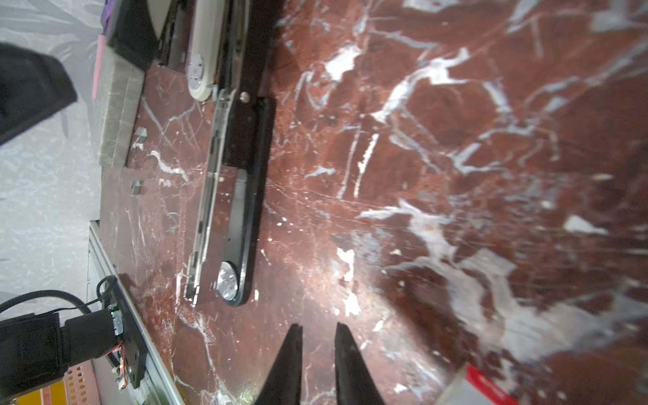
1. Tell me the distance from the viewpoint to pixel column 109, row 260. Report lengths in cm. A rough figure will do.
approximately 45 centimetres
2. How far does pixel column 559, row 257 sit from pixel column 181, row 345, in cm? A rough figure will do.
approximately 33 centimetres
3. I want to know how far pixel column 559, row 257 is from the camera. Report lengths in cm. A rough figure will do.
approximately 8 centimetres
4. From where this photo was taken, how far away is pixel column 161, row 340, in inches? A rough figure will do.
approximately 12 inches
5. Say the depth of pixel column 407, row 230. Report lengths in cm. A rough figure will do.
approximately 11 centimetres
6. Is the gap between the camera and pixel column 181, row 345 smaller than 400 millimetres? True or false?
true
